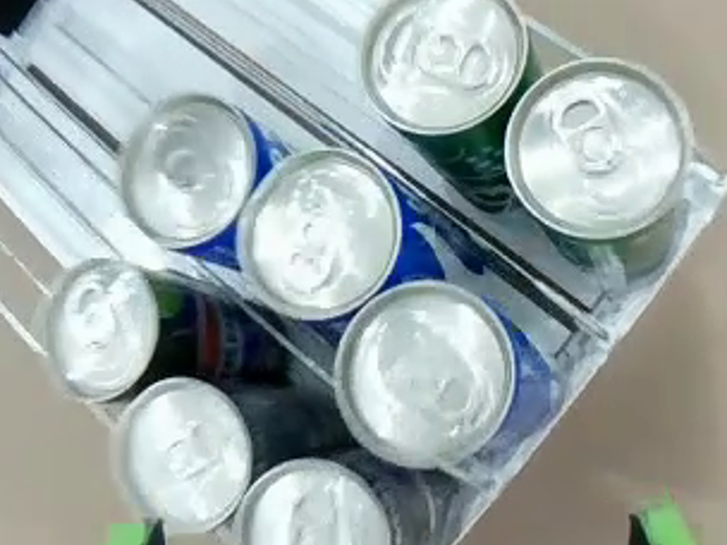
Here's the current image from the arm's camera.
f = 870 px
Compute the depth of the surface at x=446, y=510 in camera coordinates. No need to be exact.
~13 inches

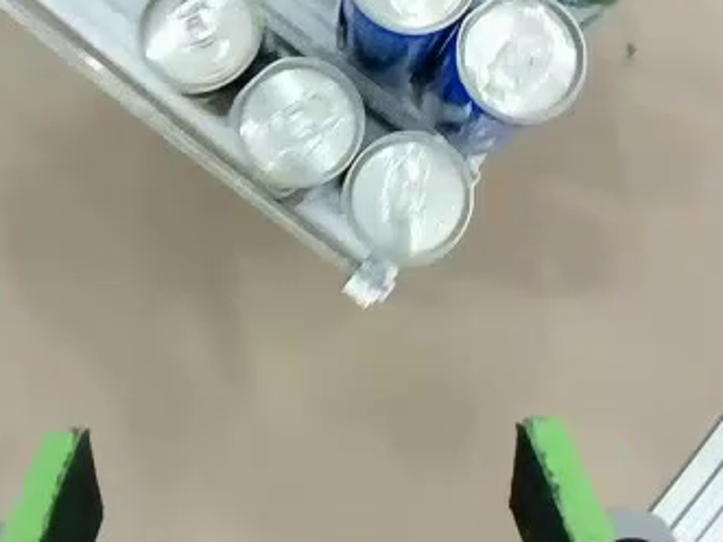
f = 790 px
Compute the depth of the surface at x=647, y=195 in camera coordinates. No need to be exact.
~17 inches

